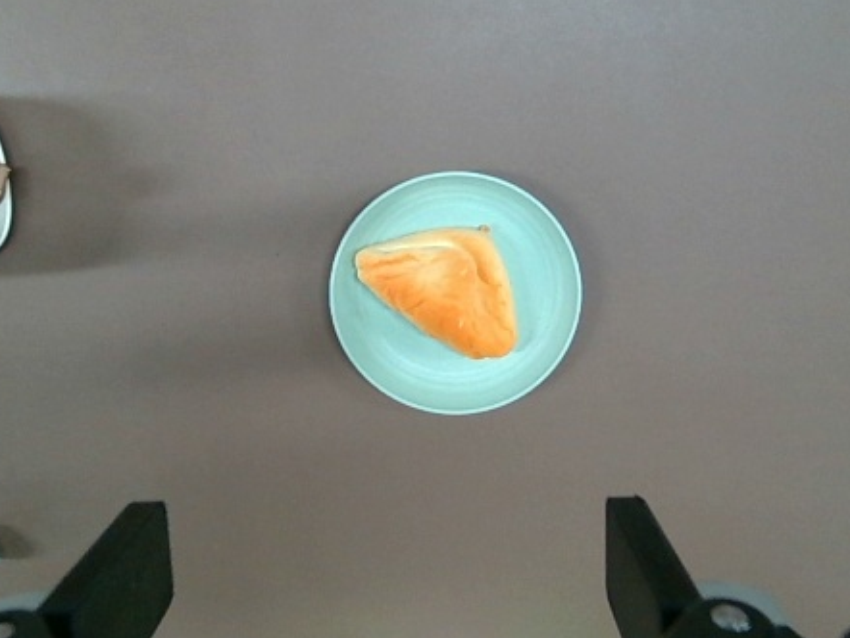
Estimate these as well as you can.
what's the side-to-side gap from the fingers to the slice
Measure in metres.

0.009 meters to the right

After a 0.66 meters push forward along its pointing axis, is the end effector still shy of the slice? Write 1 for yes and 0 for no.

0

